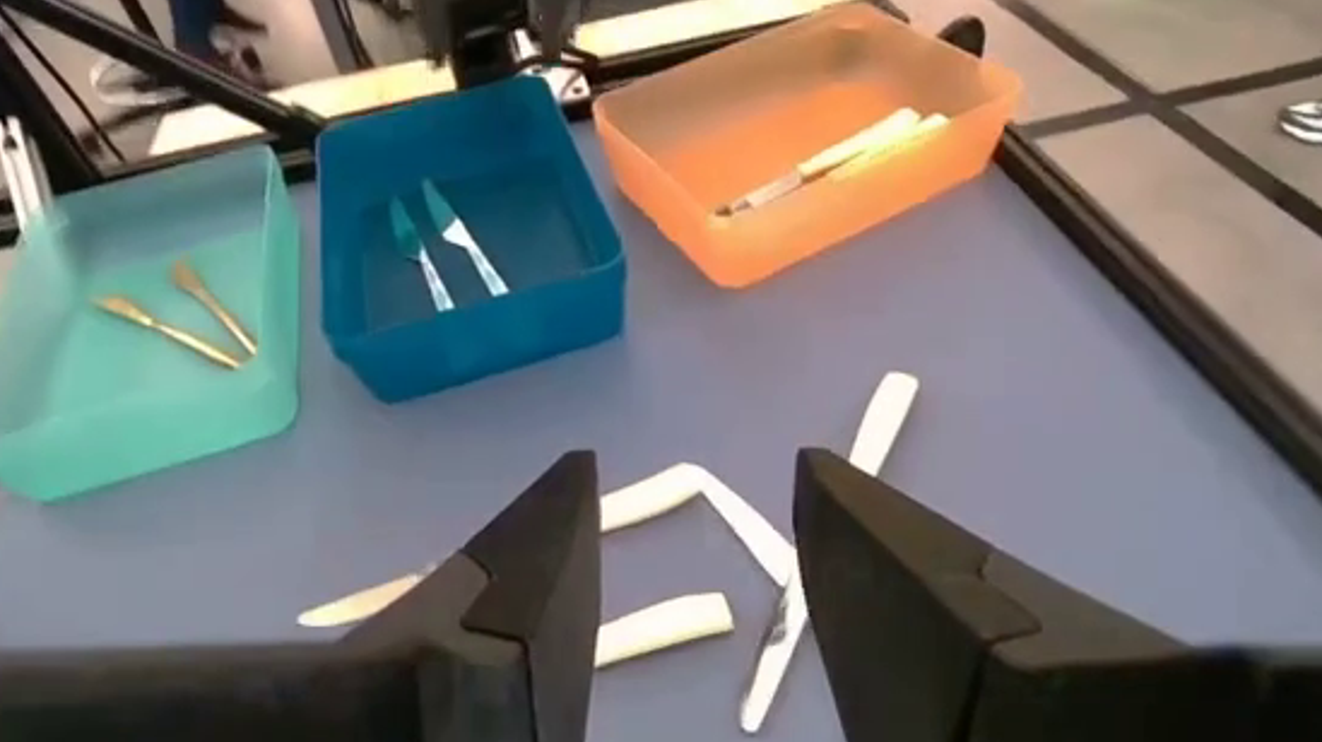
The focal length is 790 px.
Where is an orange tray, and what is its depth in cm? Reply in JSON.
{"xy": [815, 112], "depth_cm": 65.5}
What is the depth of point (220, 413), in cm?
46.4
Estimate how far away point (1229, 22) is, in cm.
229.2
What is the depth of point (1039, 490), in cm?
39.6
